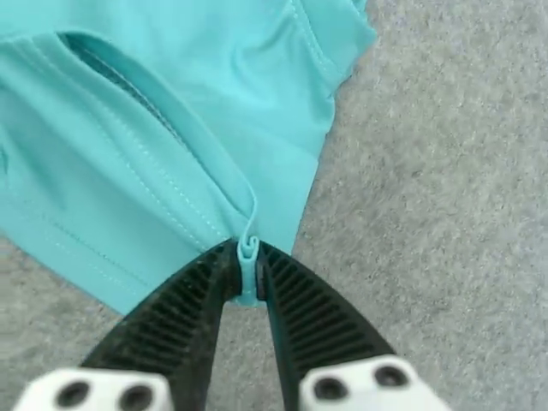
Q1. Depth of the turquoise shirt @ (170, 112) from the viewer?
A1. 16.5 cm

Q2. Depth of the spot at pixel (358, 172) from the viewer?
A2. 21.4 cm

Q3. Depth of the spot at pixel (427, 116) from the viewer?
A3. 22.9 cm

